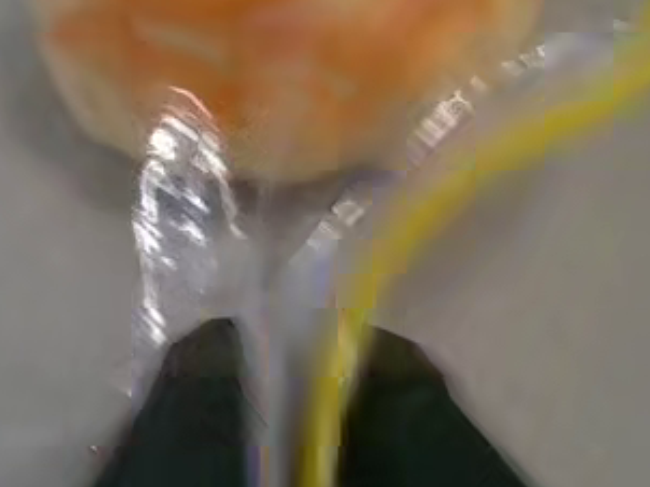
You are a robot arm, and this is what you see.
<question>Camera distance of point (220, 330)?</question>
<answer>Roughly 8.6 cm</answer>
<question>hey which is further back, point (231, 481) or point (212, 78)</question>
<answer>Point (212, 78)</answer>
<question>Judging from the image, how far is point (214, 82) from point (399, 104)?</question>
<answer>Roughly 2.5 cm</answer>
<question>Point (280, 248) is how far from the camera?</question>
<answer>Roughly 11.6 cm</answer>
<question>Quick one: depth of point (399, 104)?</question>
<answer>Roughly 11.9 cm</answer>
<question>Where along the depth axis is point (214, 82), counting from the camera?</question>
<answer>Roughly 11.7 cm</answer>
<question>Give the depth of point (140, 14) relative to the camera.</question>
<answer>Roughly 11.8 cm</answer>
